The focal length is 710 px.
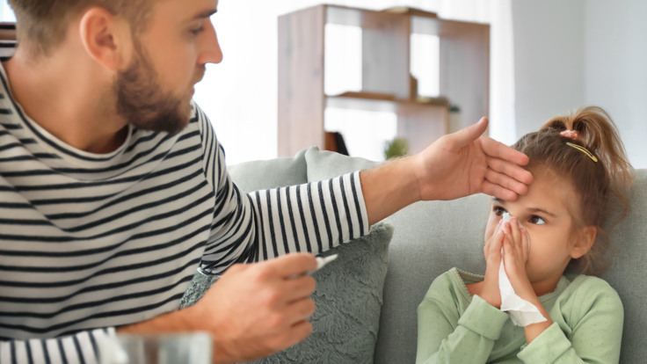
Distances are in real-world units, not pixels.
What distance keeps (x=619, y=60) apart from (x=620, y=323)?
4000 millimetres

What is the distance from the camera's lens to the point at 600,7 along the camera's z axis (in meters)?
5.01

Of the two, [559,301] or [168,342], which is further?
[559,301]

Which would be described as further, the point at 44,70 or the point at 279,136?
the point at 279,136

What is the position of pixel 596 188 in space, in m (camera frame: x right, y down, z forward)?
(0.53, 0.01, 1.37)

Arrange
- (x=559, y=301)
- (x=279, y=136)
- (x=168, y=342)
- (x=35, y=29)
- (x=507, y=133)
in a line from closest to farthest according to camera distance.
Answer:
(x=168, y=342) → (x=35, y=29) → (x=559, y=301) → (x=279, y=136) → (x=507, y=133)

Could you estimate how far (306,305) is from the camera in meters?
0.91

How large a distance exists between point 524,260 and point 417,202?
0.99ft

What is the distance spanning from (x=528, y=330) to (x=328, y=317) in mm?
392

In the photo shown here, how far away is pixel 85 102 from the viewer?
107 centimetres

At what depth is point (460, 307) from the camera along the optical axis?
1.40 m

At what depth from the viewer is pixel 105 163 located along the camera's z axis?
1087mm

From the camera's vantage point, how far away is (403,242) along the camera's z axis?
154cm

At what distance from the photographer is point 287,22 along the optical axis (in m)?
3.92

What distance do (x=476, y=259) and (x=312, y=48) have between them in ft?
8.14

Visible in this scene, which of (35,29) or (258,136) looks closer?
(35,29)

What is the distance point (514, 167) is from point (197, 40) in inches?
25.2

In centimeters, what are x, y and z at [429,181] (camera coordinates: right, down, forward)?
(21, 0, 140)

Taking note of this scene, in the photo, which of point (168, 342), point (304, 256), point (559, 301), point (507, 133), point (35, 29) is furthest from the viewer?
point (507, 133)

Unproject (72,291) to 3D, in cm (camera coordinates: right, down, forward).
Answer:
(-38, 17, 107)

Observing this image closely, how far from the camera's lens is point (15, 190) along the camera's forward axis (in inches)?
39.6

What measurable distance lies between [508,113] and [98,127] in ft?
13.7

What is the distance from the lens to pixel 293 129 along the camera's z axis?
153 inches
